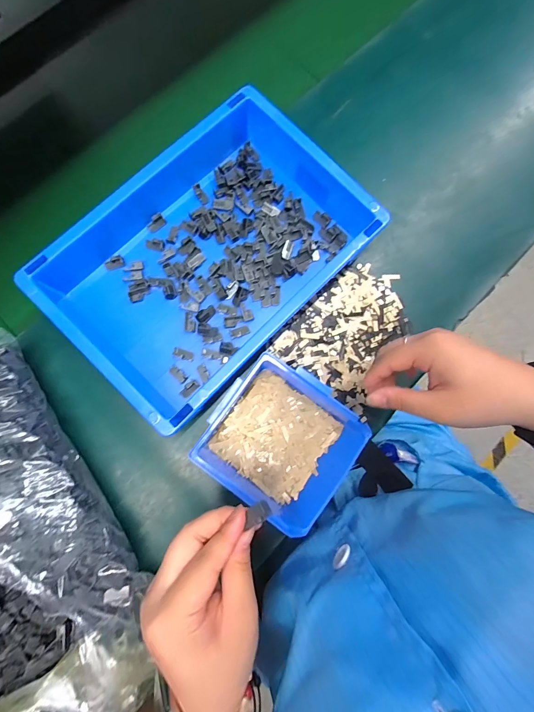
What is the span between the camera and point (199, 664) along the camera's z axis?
0.619 ft

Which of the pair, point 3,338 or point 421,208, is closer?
point 3,338

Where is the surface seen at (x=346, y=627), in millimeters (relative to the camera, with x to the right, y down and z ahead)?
(48, 164, 196)

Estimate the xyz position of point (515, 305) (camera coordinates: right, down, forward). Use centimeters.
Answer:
(95.0, -19.4, 121.9)

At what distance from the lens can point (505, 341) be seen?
1230 millimetres

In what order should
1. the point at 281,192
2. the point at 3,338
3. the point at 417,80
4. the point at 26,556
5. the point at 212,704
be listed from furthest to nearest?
the point at 417,80 > the point at 281,192 > the point at 3,338 > the point at 26,556 > the point at 212,704

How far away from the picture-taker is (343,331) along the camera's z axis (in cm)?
36.8

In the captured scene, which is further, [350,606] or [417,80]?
[417,80]

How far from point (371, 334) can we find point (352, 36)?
42.1 centimetres

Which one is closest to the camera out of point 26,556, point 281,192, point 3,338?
point 26,556

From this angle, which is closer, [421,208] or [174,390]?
[174,390]

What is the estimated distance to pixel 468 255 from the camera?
40.1 centimetres

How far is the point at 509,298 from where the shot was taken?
1235 millimetres

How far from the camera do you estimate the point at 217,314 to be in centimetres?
35.1

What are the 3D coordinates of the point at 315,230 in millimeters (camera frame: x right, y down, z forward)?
(57, -148, 375)

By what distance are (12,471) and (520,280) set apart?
1.567 meters

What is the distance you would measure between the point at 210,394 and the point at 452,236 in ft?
1.187

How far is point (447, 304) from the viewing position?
384 mm

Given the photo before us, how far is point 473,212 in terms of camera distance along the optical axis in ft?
1.343

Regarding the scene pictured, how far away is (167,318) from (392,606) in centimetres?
30.7

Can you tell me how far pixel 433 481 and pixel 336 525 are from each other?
181 millimetres

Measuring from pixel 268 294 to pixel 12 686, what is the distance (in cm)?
42.6

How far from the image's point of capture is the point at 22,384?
1.053ft
